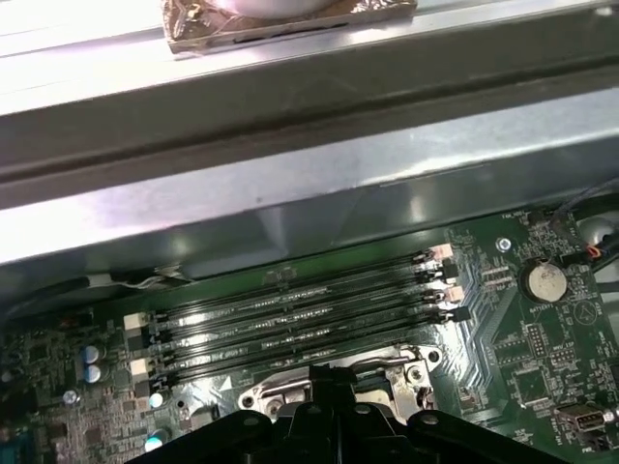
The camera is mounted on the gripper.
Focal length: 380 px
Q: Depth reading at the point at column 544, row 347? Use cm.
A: 19.8
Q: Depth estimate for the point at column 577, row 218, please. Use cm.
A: 22.5
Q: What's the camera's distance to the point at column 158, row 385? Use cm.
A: 17.6
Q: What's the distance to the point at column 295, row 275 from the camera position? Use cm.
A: 19.8
